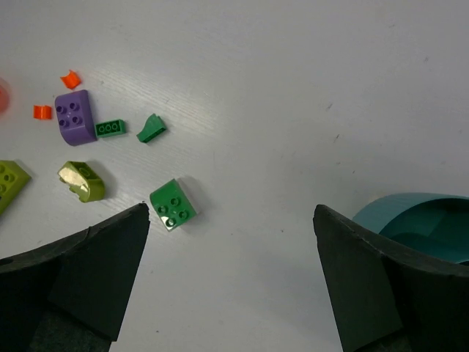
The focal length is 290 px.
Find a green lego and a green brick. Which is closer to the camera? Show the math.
Green lego: at (171, 204), depth ~ 29.9 cm
Green brick: at (110, 128), depth ~ 33.5 cm
Compare the depths: 29.9 < 33.5
Closer to the camera: green lego
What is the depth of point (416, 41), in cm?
32.1
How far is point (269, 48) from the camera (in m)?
0.331
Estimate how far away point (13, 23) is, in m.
0.351
